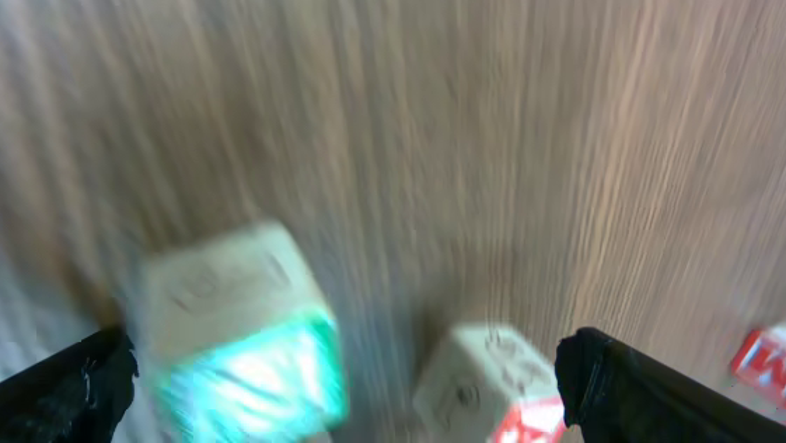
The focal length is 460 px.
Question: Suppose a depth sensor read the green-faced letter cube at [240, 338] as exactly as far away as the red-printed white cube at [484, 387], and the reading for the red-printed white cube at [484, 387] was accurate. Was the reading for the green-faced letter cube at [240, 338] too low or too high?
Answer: too high

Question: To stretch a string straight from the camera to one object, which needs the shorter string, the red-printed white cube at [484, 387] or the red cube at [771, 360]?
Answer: the red-printed white cube

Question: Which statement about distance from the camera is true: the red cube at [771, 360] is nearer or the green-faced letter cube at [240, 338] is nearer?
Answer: the green-faced letter cube is nearer

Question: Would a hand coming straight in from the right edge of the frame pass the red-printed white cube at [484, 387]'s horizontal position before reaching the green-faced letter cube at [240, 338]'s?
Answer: yes

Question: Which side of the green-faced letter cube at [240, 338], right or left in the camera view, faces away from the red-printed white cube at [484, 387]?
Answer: left

